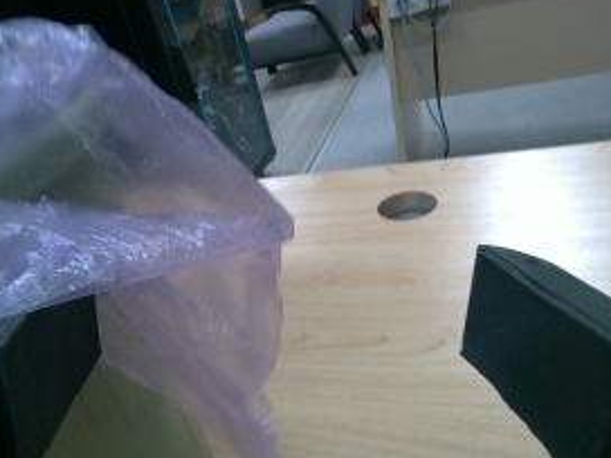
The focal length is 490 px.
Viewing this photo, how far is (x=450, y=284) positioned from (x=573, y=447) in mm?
268

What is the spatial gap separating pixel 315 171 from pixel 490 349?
205.2 cm

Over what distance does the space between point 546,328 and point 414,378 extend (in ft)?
0.69

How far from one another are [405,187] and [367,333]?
0.19 meters

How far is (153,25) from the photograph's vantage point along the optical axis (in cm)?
136.6

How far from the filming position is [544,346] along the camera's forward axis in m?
0.08

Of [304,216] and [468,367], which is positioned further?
[304,216]

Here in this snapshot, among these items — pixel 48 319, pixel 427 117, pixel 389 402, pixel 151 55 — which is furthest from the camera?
pixel 427 117

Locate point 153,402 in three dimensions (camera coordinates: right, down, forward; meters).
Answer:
(-0.056, 0.064, 0.173)

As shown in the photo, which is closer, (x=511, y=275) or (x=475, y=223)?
(x=511, y=275)

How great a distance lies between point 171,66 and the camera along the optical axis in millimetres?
1442

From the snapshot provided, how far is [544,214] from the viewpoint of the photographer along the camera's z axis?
0.38 m

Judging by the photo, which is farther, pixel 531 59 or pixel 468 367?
pixel 531 59

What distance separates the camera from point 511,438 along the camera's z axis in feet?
0.78

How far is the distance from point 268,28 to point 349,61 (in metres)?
0.56

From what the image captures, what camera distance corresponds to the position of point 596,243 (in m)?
0.34

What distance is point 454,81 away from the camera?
5.039 ft

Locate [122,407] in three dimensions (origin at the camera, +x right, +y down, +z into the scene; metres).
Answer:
(-0.061, 0.060, 0.156)

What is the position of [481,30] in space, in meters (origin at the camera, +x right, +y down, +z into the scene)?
(0.486, -0.556, 1.453)

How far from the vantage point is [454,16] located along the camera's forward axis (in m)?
1.45

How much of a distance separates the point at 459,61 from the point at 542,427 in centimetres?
156.7

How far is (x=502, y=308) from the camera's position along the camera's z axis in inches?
3.49

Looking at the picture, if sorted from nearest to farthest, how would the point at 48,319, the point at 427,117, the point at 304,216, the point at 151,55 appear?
1. the point at 48,319
2. the point at 304,216
3. the point at 151,55
4. the point at 427,117
